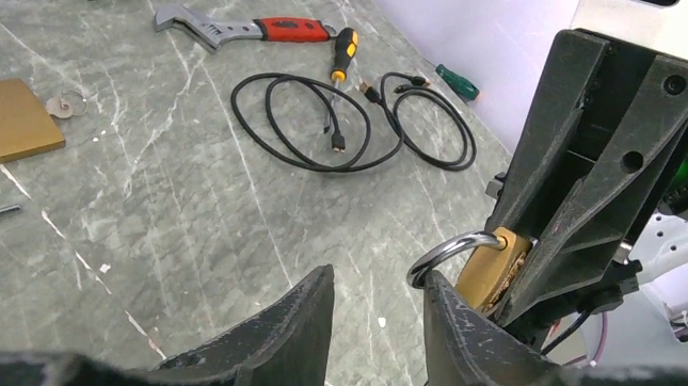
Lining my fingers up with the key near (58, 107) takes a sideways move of 28.1 centimeters to the left.
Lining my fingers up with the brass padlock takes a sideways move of 4.0 centimeters to the right.
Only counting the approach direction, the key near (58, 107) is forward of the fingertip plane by 23.2 centimeters.
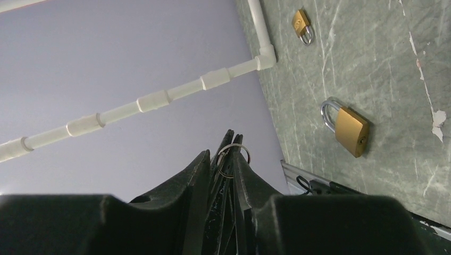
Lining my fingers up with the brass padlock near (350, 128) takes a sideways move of 18.4 centimeters to the right.
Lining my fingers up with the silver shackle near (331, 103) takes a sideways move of 17.2 centimeters to the right.
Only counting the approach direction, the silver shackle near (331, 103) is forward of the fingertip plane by 19.2 centimeters.
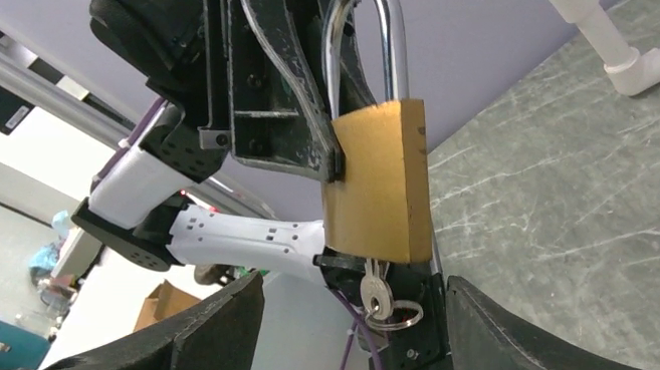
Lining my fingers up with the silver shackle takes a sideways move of 1.3 centimeters to the right.
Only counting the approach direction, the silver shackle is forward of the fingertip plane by 5.6 centimeters.
